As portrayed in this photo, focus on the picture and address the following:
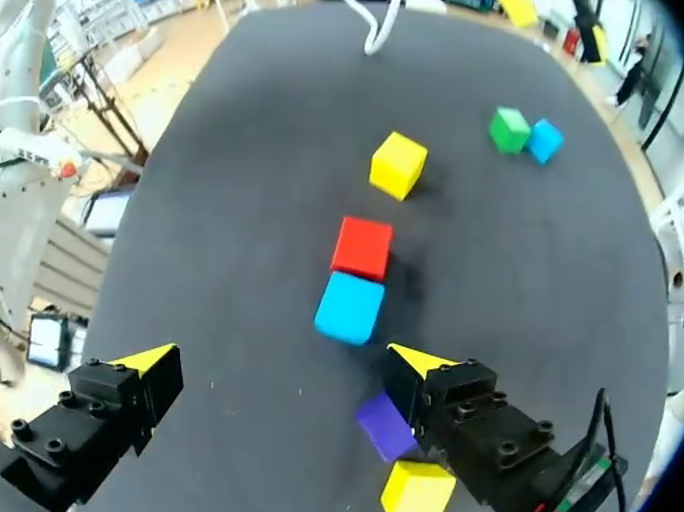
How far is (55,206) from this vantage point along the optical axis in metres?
0.270

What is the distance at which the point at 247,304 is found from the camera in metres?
0.174

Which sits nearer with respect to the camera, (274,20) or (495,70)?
(495,70)

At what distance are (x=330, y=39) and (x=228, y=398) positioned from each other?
0.429 m

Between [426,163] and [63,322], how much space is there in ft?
3.064

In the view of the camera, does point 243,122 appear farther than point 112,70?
No

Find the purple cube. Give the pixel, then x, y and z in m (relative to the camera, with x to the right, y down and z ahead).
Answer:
(384, 424), at (0.024, 0.082, 0.120)

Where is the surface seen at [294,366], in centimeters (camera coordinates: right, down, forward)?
(-2.7, 6.7, 15.9)

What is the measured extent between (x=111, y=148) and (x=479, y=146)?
2.038 meters

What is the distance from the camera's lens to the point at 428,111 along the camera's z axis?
0.249m

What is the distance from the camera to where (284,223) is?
7.78 inches

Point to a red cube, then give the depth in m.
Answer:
[363,246], 0.158 m

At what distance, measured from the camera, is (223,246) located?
7.47 inches

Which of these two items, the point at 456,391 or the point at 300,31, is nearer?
the point at 456,391

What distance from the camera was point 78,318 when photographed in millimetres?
527

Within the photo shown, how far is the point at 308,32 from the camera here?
0.322 meters

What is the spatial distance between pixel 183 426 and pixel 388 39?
48.9 cm

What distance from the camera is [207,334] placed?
16.4cm

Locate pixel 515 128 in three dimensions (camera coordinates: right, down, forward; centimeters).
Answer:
(16.7, -11.4, 20.7)

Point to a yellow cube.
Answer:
(418,491)
